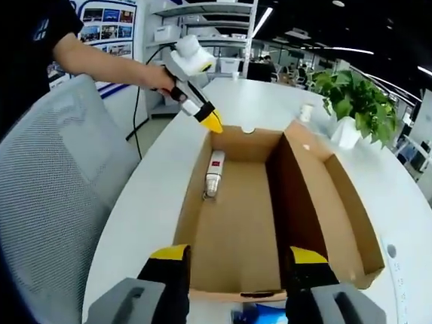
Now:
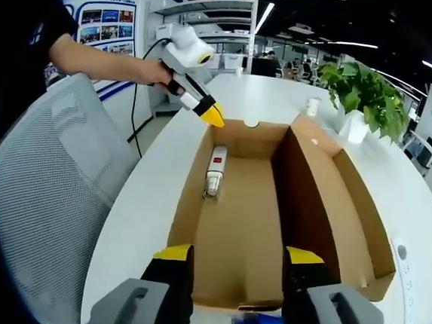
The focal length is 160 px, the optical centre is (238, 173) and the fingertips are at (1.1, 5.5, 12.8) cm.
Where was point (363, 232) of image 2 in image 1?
[353, 231]
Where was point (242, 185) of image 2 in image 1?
[239, 187]
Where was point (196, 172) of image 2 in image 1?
[196, 174]
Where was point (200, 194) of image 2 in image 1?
[199, 195]
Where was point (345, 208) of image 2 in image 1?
[335, 209]
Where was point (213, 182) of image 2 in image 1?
[212, 184]
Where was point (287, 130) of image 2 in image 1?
[281, 136]
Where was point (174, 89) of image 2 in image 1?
[177, 95]
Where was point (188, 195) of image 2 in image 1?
[189, 196]
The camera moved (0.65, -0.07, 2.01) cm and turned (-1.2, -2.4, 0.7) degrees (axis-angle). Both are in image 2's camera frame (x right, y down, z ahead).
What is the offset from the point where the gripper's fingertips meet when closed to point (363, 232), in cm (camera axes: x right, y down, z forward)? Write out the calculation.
Same point in image 1: (353, 231)
Lens distortion: too large to triangulate
Depth by eye ≈ 20.4 cm
Right of the camera ≈ 22.3 cm
Down from the camera ≈ 10.5 cm
Offset = (right, down, depth) - fingertips = (22.3, 10.5, 20.4) - (1.1, 5.5, 12.8) = (21.2, 5.0, 7.6) cm
Is that point where the fingertips would close? no
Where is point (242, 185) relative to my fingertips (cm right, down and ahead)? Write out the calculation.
Same point in image 1: (239, 187)
Lens distortion: small
Corrected for the turn = (239, 187) rotated by (1.2, 2.4, -0.7) degrees = (246, 184)
Shift in x = 246 - 242 = 4 px, too small to triangulate
Depth by eye ≈ 28.8 cm
Right of the camera ≈ 0.8 cm
Down from the camera ≈ 2.3 cm
Offset = (right, down, depth) - fingertips = (0.8, 2.3, 28.8) - (1.1, 5.5, 12.8) = (-0.3, -3.2, 16.0) cm
Is that point where the fingertips would close? no
